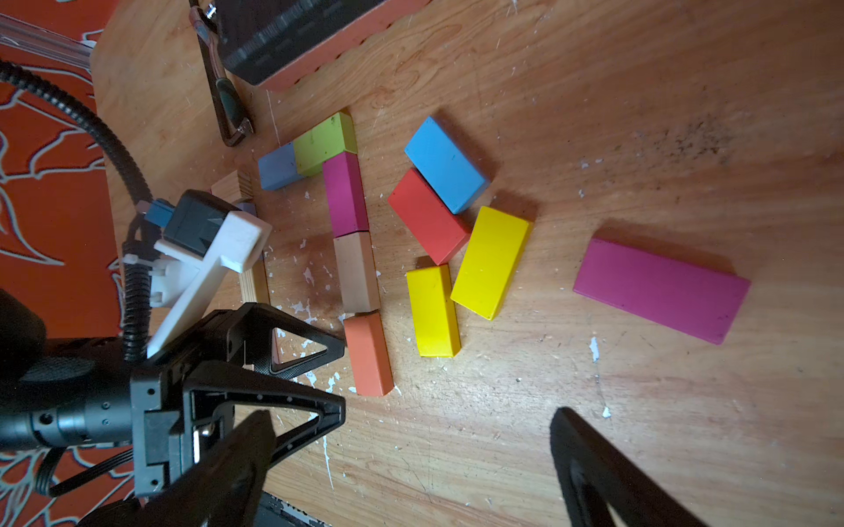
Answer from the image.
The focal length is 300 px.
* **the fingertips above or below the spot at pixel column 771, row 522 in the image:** above
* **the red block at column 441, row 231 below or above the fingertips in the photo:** above
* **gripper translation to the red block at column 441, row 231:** right: 1.7 cm / up: 1.5 cm / forward: 12.1 cm
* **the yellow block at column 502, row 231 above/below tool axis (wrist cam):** up: 2.3 cm
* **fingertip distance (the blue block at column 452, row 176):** 14.0 cm
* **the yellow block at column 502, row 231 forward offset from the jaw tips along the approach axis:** 10.0 cm
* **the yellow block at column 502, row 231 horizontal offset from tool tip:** right: 5.1 cm
